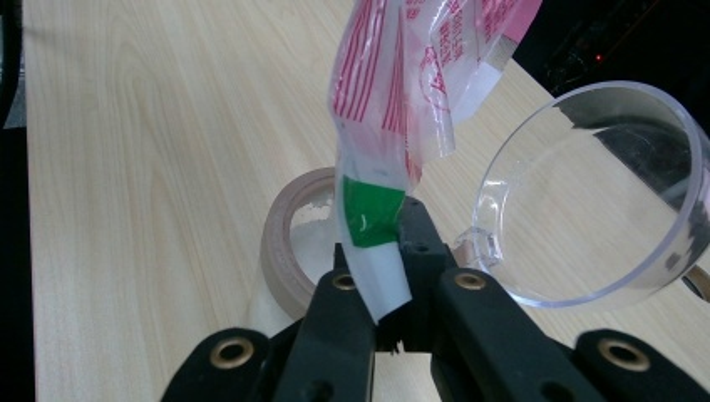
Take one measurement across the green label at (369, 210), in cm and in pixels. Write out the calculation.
Real span ≈ 1.4 cm
Opposite edges: (362, 247), (374, 184)
Span in the image = √((374 - 362)² + (247 - 184)²) = 64 px
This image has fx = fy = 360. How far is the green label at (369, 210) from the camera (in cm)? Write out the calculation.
Depth = focal length · real span / span in the image = 360 · 1.4 / 64 = 7.9 cm
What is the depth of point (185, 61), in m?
0.332
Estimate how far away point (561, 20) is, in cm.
138.7
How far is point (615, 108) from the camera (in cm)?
12.2
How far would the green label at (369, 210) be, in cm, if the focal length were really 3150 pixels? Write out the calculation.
Depth = focal length · real span / span in the image = 3150 · 1.4 / 64 = 68.9 cm
